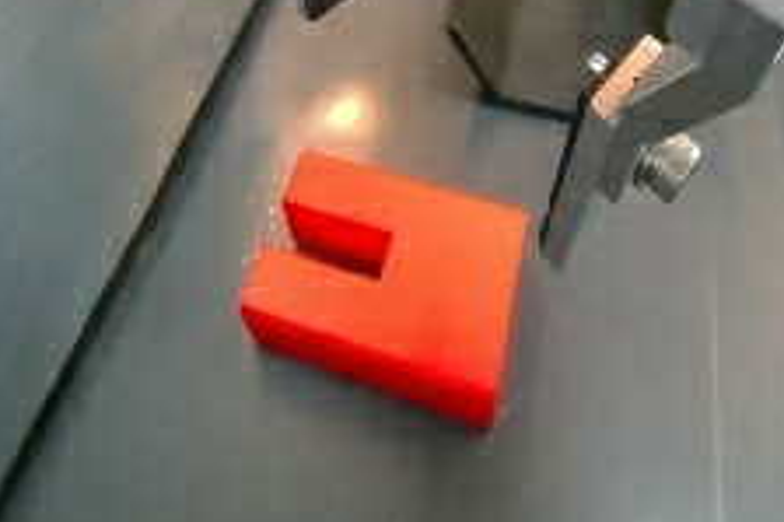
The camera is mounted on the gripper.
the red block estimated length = 9.7 cm
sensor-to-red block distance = 20.4 cm
